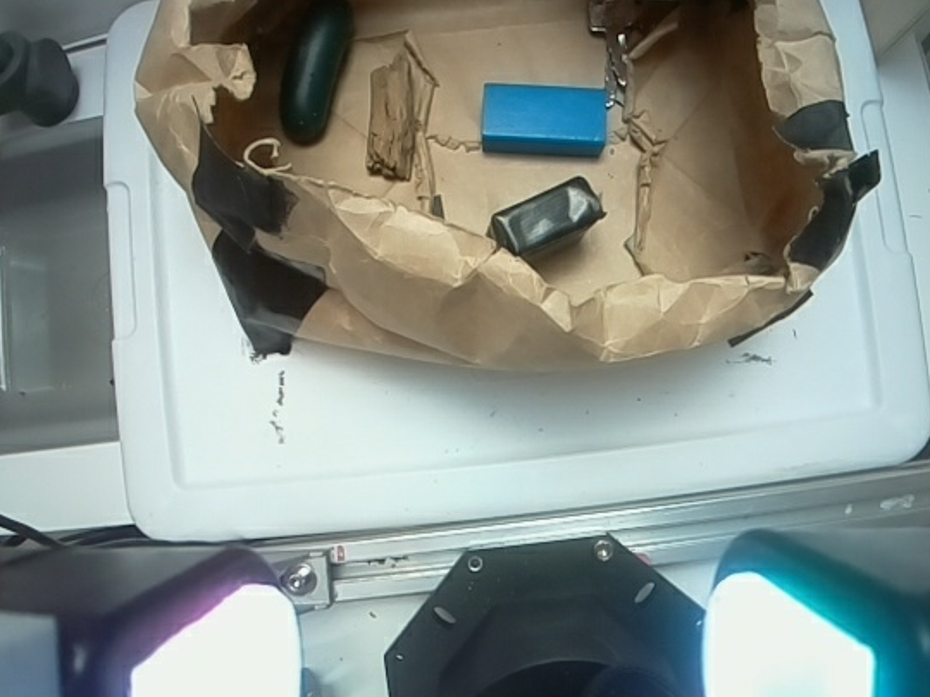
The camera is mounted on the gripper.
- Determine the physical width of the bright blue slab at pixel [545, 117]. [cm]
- Close to 3.5cm.
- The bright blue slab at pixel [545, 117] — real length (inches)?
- I make the bright blue slab at pixel [545, 117] about 2.5in.
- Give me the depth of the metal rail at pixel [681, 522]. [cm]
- Around 28.3cm.
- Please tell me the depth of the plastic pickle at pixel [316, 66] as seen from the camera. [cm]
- That's 27.6cm.
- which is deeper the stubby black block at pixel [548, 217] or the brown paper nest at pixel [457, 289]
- Farther: the stubby black block
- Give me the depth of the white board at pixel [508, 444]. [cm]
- Maybe 28.5cm.
